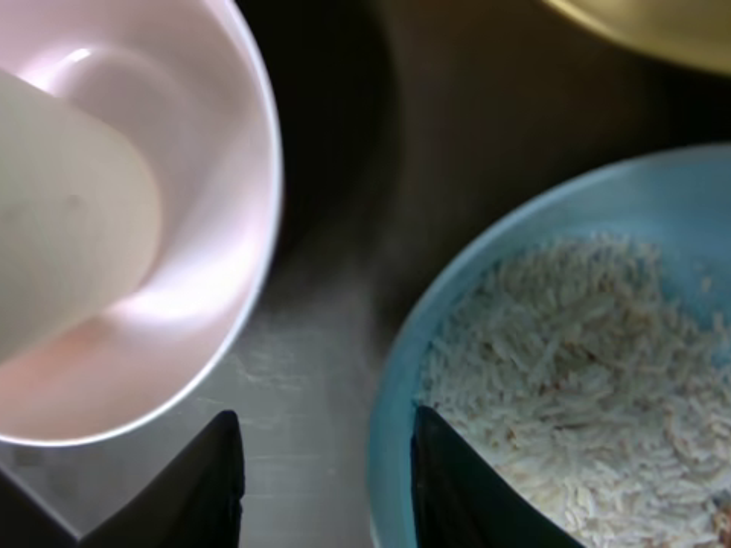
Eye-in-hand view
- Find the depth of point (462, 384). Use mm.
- 134 mm
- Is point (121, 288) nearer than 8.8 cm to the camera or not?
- no
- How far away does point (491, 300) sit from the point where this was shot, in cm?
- 12.8 cm
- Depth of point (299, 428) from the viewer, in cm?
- 15.0 cm
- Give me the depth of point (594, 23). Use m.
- 0.117 m
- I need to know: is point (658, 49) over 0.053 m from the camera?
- yes
